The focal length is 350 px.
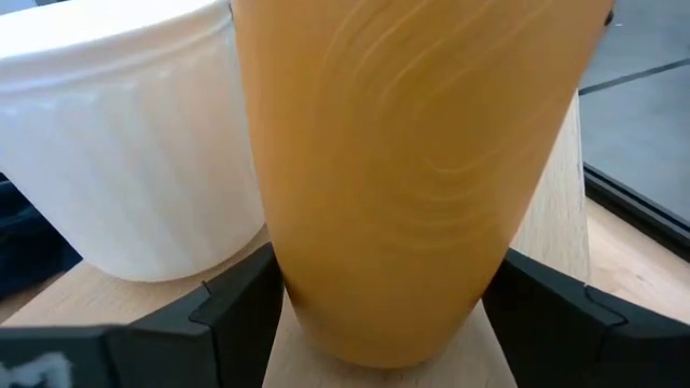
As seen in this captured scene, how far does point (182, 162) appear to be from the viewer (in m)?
0.104

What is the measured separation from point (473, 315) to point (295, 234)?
0.071 meters

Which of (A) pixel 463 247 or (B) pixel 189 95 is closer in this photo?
(A) pixel 463 247

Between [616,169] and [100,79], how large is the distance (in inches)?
76.10

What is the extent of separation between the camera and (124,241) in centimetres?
11.6

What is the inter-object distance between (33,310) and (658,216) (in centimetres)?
43.2

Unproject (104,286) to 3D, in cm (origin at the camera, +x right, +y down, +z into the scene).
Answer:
(-9.7, 3.6, 14.0)

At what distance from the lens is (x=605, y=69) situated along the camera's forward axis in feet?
7.743

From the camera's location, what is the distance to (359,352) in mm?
94

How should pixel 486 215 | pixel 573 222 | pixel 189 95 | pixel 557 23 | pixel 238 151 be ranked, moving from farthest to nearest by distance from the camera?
pixel 573 222
pixel 238 151
pixel 189 95
pixel 486 215
pixel 557 23

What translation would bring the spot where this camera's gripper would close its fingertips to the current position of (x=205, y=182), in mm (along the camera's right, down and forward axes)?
(-56, -23, 4)

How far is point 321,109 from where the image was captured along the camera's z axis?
5.7 centimetres

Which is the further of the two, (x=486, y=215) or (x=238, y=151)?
(x=238, y=151)

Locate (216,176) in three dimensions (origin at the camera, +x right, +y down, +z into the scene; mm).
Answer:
(-43, -7, 115)

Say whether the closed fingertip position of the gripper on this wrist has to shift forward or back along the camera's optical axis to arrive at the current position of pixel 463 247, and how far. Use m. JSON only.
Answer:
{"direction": "back", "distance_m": 0.037}

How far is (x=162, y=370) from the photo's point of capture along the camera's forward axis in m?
0.046

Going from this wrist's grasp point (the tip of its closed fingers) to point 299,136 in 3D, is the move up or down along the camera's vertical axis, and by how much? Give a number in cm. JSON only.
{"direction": "up", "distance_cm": 2.9}

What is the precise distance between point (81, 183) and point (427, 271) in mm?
97

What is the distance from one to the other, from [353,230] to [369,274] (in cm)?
1.2

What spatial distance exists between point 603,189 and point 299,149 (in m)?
0.382

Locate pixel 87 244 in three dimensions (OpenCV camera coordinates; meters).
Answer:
(-0.089, 0.016, 0.119)

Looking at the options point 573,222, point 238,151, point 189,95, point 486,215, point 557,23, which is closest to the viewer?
point 557,23

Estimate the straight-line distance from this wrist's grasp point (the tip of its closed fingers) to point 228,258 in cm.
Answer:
6.6

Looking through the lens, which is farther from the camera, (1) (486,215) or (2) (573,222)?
(2) (573,222)

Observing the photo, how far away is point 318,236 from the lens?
7.3 centimetres

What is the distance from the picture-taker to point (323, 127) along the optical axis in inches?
2.31

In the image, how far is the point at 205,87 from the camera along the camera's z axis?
9.8 cm
